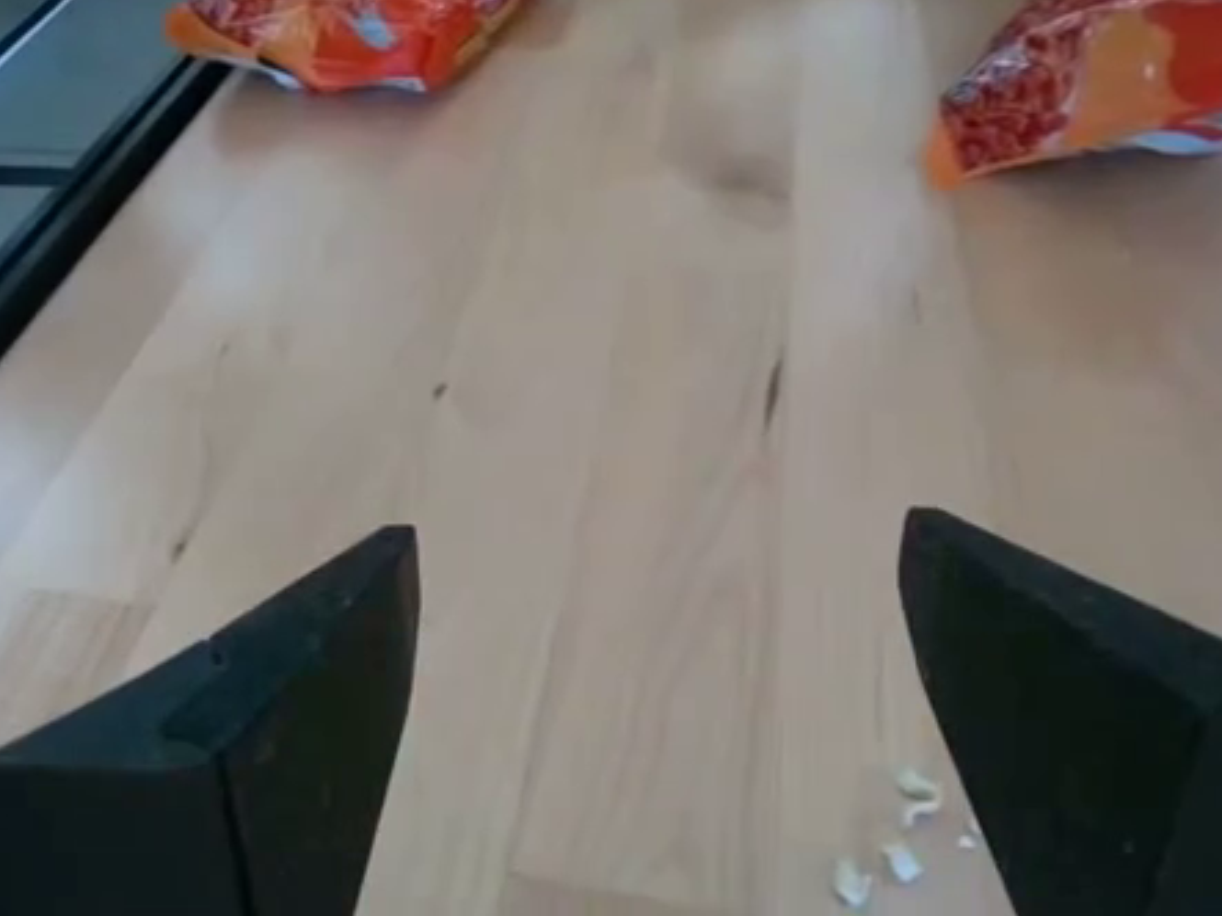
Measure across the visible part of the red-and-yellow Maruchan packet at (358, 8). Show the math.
Real size ≈ 12.9 cm
Edges: (175, 8), (514, 8)
Apparent size = 514 - 175 = 339 px
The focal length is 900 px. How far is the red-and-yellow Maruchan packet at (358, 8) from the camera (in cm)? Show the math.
Distance from the camera = focal length * real size / apparent size = 900 * 12.9 / 339 = 34.2 cm
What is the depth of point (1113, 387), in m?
0.22
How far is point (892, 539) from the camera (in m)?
0.20
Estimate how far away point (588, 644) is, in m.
0.19
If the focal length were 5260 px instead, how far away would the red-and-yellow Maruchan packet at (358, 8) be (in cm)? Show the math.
Distance from the camera = focal length * real size / apparent size = 5260 * 12.9 / 339 = 200.2 cm
